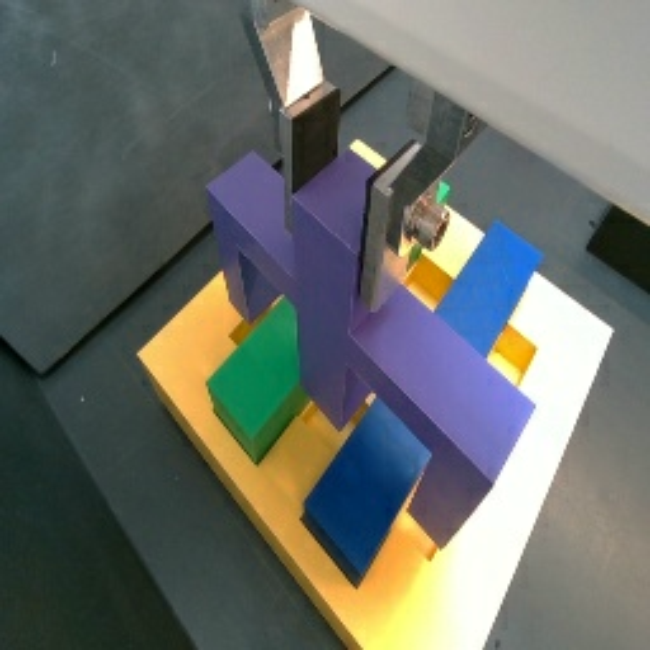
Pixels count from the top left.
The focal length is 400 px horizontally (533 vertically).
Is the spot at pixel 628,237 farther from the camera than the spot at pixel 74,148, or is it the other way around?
spot at pixel 628,237

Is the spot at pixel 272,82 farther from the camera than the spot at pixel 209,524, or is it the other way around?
spot at pixel 209,524

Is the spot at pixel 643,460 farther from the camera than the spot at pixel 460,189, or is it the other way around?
spot at pixel 460,189

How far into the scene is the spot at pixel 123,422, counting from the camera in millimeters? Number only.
293

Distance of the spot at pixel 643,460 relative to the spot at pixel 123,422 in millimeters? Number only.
387

